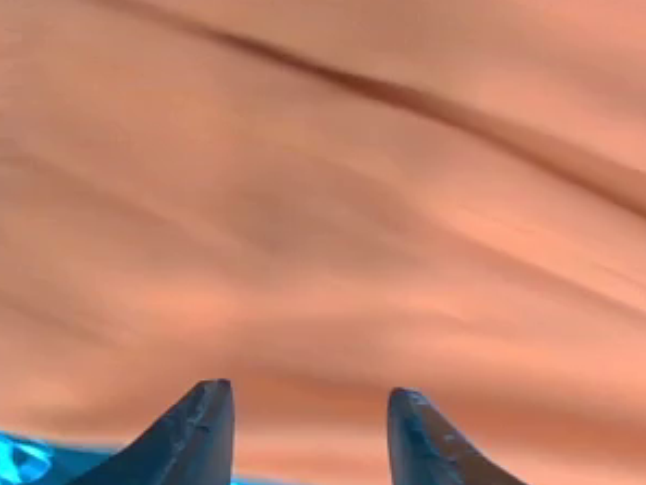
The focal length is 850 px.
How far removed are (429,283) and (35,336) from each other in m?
0.08

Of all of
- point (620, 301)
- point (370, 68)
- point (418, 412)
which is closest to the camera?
point (418, 412)

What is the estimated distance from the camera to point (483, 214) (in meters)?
0.18

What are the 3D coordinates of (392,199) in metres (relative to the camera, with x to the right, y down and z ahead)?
(0.014, -0.009, 0.174)

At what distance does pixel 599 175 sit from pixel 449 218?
0.03 metres

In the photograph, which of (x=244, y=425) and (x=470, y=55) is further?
(x=244, y=425)

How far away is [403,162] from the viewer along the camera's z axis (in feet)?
0.56

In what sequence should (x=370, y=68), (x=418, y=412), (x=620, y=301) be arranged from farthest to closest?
(x=620, y=301)
(x=370, y=68)
(x=418, y=412)

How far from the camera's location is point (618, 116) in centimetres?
17.2

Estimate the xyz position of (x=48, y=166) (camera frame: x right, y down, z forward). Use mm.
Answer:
(-53, -15, 166)

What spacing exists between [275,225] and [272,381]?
3.6 cm

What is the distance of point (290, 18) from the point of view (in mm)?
161

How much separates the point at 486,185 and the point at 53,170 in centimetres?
8.6

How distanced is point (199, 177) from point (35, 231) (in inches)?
1.37

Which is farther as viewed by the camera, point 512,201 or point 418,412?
point 512,201

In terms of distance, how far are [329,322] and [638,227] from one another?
2.70 inches

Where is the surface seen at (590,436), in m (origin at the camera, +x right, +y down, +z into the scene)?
(0.064, 0.046, 0.199)

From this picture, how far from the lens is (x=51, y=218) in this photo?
169 millimetres

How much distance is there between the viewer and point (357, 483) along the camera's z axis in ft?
0.65

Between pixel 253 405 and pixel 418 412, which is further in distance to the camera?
pixel 253 405

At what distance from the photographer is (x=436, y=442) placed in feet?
0.38

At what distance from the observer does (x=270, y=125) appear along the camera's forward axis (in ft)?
0.55

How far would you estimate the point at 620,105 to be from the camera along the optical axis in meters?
0.17
